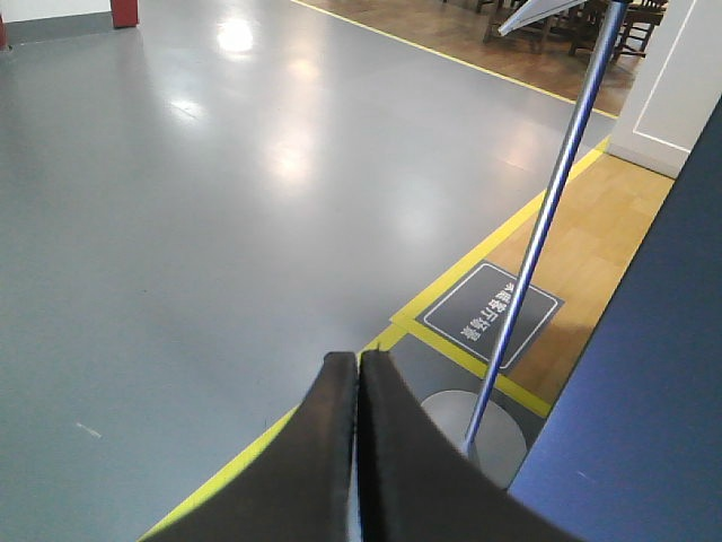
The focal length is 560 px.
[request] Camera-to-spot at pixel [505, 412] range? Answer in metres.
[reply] approx. 1.38 m
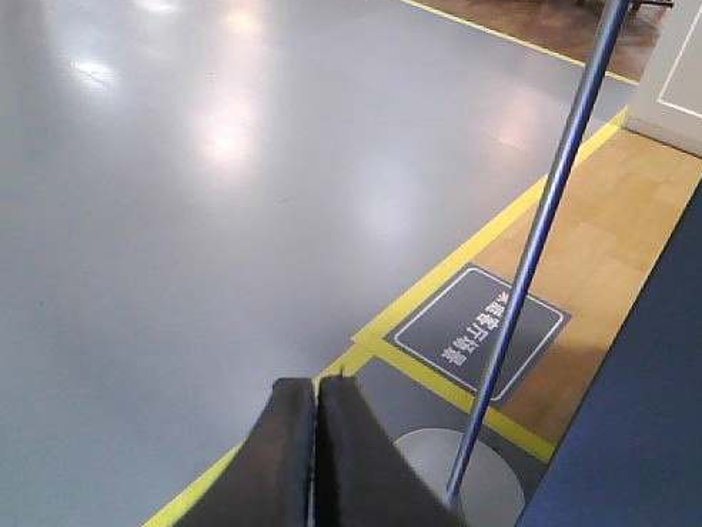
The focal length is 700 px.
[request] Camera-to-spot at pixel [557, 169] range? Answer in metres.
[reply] approx. 0.90 m
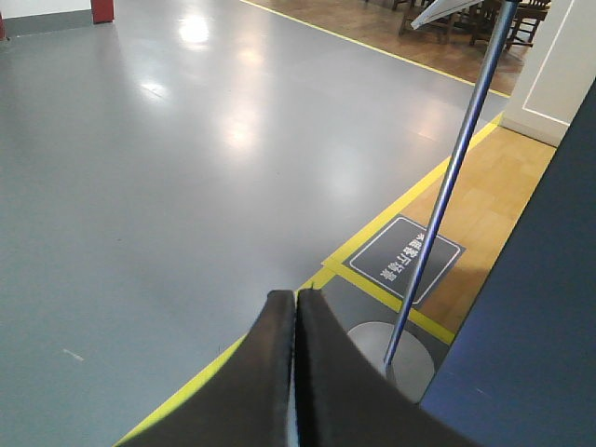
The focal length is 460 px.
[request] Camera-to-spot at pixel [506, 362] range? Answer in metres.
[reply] approx. 0.63 m
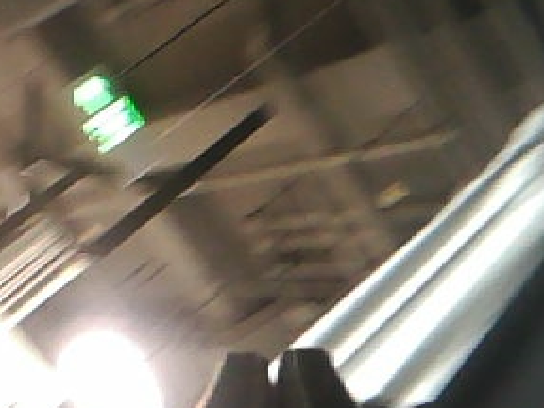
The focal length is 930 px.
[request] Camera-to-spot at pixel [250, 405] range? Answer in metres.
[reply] approx. 0.10 m
